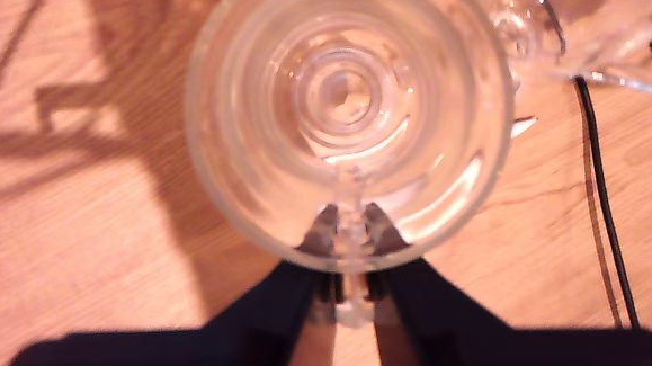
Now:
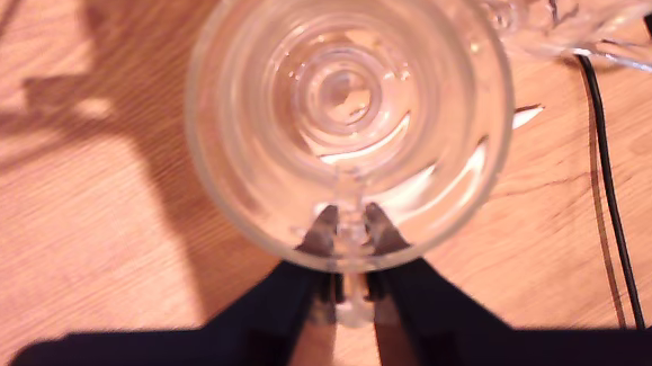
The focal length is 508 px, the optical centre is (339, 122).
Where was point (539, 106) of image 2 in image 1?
[533, 117]
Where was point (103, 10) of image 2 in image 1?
[113, 28]
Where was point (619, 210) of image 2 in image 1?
[614, 219]
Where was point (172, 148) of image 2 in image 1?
[178, 158]
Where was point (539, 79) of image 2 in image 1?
[533, 91]
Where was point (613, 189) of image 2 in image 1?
[607, 199]
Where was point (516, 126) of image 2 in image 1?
[512, 136]
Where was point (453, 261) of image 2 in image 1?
[452, 269]
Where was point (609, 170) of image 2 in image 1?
[603, 180]
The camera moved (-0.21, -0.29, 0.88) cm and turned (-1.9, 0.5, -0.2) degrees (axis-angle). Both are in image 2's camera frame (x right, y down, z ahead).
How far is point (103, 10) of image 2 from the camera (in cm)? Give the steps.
Same point in image 1: (113, 28)
Lens distortion: small
Without the rotation = (113, 28) rotated by (1.9, -0.5, 0.2) degrees = (106, 9)
Parallax in x = 106 - 103 = 3 px, too small to triangulate
Depth by eye ~ 22.1 cm
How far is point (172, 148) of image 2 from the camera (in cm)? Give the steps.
Same point in image 1: (178, 158)
Lens distortion: small
Without the rotation = (178, 158) rotated by (1.9, -0.5, 0.2) degrees = (173, 141)
Parallax in y = 141 - 148 = -7 px, too small to triangulate
Depth by eye ~ 23.1 cm
